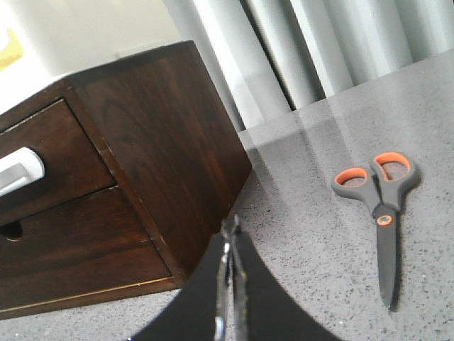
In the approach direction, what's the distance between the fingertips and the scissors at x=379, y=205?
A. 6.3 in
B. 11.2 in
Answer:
A
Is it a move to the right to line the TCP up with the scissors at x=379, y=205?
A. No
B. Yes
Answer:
B
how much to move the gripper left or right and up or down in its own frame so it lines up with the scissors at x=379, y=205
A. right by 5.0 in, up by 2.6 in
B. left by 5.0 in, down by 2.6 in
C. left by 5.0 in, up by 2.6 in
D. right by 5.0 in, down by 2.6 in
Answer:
D
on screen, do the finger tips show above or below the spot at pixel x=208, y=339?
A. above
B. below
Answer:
A
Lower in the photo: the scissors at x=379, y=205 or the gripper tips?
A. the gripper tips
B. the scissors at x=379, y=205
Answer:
A
